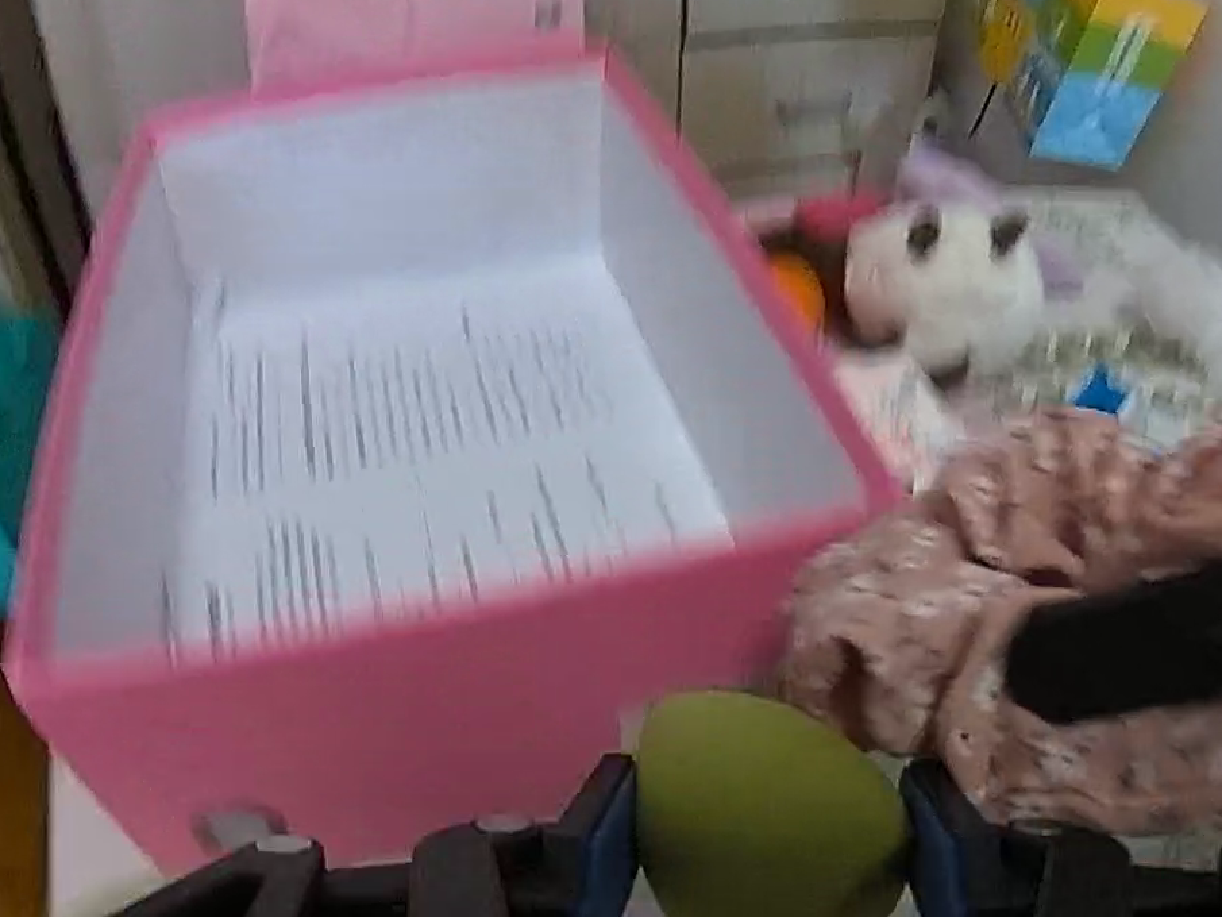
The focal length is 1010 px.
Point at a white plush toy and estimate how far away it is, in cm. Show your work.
Position in the image: (949, 282)
Endpoints: (845, 287), (1043, 294)
Span in the image = √((1043 − 845)² + (294 − 287)²) = 198 px
Actual span ≈ 8.3 cm
Depth = focal length × actual span / span in the image = 1010 × 8.3 / 198 = 42.3 cm
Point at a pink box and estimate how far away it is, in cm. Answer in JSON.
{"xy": [447, 440], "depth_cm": 37.7}
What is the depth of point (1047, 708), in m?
0.136
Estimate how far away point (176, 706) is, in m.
0.185
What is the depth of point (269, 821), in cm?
22.8
